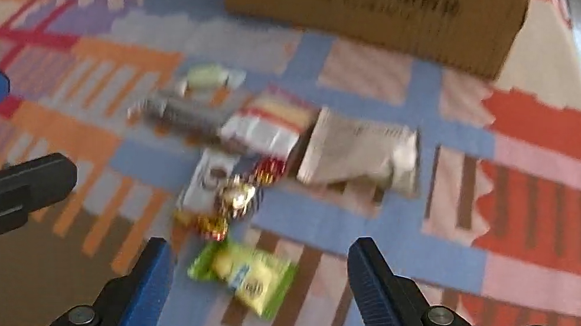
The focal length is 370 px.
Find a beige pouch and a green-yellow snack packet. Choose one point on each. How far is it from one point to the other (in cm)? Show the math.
Beige pouch: at (365, 152), depth: about 17.9 cm
Green-yellow snack packet: at (245, 272), depth: about 16.2 cm
Gap in the image plane: about 8.1 cm
Depth gap = 17.9 - 16.2 = 1.7 cm
Total distance = sqrt(gap in the image plane^2 + depth gap^2) = sqrt(8.1^2 + 1.7^2) = 8.3 cm
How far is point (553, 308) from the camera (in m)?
0.14
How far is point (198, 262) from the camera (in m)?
0.17
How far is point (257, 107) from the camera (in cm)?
21.1
